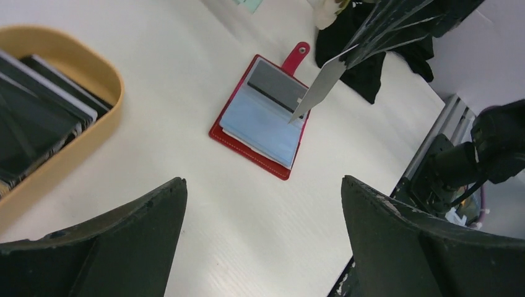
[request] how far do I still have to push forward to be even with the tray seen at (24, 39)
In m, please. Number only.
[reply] 0.124
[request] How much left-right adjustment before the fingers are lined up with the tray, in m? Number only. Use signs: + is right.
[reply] -0.192
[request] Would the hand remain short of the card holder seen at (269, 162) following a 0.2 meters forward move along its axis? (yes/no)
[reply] no
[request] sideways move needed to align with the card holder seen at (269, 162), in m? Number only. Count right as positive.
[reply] 0.005
